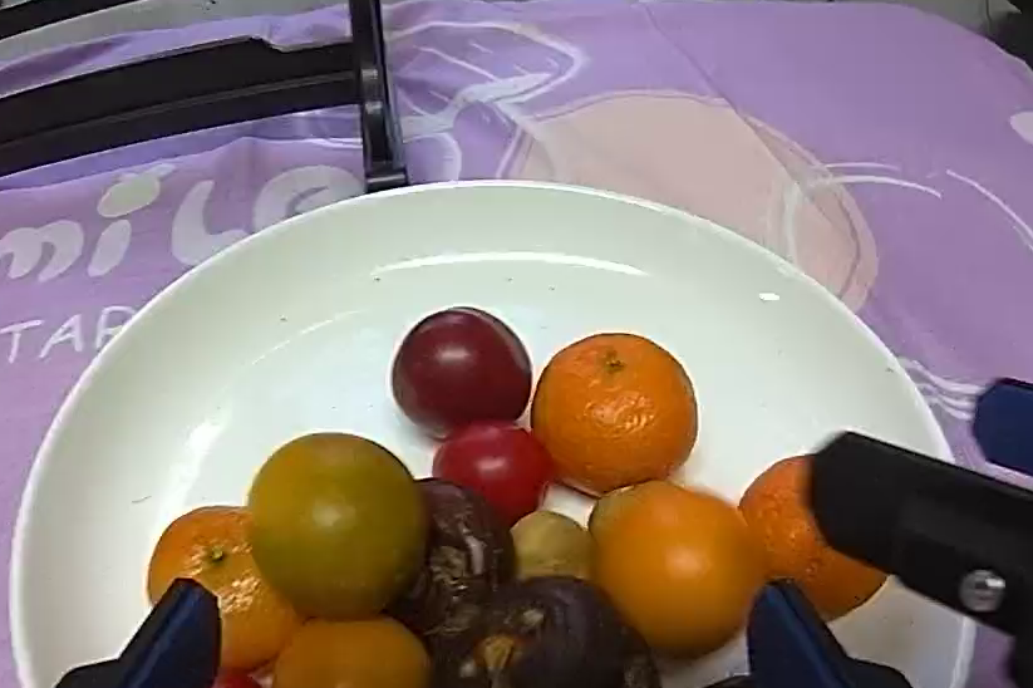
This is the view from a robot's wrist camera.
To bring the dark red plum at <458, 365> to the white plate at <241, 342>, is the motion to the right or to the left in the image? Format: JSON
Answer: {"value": "left"}
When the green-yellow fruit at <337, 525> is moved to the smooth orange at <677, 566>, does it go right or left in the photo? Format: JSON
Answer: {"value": "right"}
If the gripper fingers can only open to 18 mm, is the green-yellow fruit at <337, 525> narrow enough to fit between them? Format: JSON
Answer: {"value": false}
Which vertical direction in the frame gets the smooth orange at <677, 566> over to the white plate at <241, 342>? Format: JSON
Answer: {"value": "up"}
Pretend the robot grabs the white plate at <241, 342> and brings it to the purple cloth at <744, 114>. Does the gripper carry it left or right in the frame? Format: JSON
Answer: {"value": "right"}
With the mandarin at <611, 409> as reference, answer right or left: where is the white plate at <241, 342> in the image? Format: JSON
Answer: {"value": "left"}
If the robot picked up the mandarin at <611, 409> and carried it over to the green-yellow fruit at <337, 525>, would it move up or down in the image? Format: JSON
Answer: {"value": "down"}
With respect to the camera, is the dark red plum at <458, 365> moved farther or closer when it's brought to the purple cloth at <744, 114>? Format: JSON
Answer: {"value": "farther"}
